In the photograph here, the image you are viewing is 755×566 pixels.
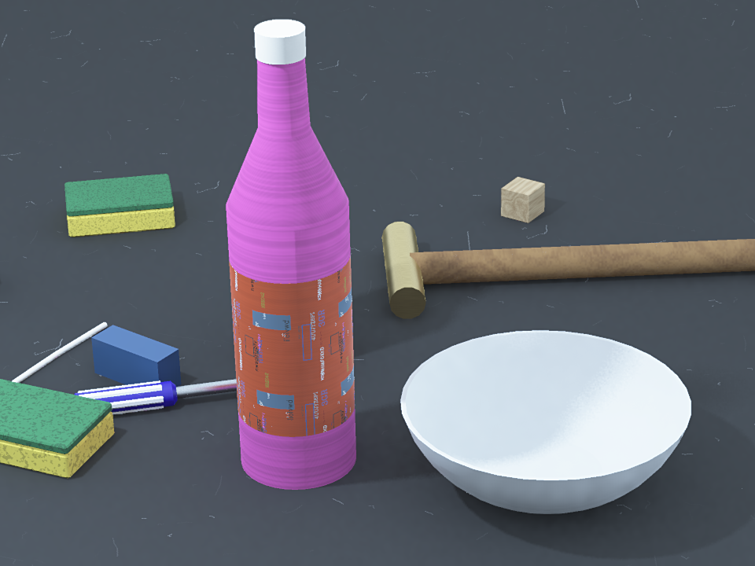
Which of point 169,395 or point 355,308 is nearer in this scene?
point 169,395

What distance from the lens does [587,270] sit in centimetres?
156.5

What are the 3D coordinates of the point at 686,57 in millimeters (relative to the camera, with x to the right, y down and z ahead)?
(296, -216, 1978)

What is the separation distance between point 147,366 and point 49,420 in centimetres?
9.4

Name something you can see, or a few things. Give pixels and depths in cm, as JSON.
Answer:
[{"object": "screwdriver", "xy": [153, 395], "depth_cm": 141.1}, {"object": "bowl", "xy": [545, 418], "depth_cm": 138.2}]

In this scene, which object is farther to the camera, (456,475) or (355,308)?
(355,308)

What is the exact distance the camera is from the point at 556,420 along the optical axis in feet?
4.529

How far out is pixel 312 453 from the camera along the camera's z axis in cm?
131.8

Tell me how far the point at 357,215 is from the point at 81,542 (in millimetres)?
489

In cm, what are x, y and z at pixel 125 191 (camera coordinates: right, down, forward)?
(-20.5, -7.4, 167.6)

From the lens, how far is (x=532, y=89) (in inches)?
75.43

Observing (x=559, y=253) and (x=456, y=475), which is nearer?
(x=456, y=475)

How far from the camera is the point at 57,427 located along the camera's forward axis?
1355 mm

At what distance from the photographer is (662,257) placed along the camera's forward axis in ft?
5.136

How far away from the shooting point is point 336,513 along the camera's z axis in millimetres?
1304

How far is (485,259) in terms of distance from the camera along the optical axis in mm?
1562

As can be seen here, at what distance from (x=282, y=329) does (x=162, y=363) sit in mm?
178

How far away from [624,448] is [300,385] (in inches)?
8.67
